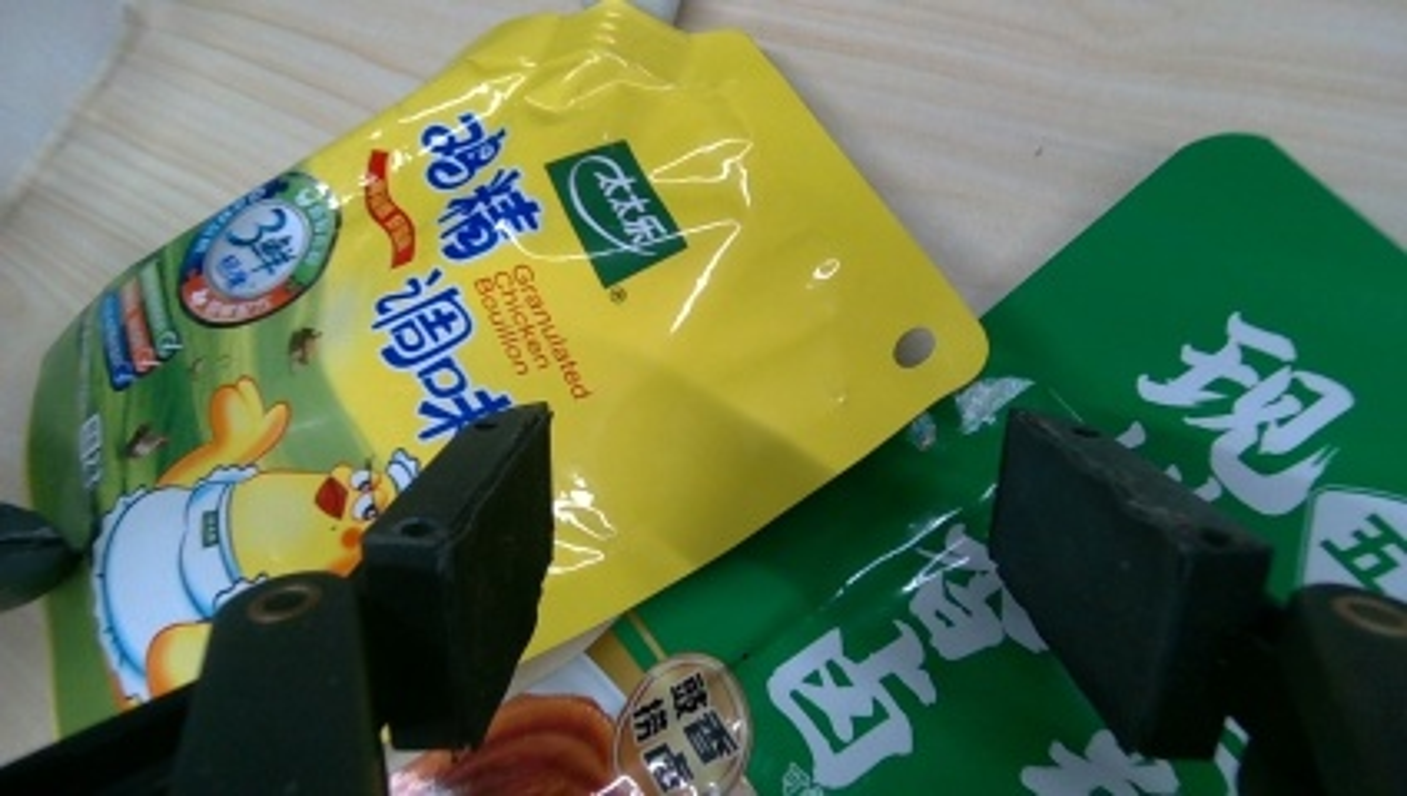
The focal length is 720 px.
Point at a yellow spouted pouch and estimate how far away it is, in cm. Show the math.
Location: (592, 240)
Edges: (58, 649), (834, 145)
Size in the image = sqrt((834 - 58)**2 + (649 - 145)**2) = 925 px
Physical size ~ 19.7 cm
Depth = focal length * physical size / size in the image = 720 * 19.7 / 925 = 15.3 cm
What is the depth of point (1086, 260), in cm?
12.3
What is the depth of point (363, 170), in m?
0.17
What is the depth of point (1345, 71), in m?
0.13
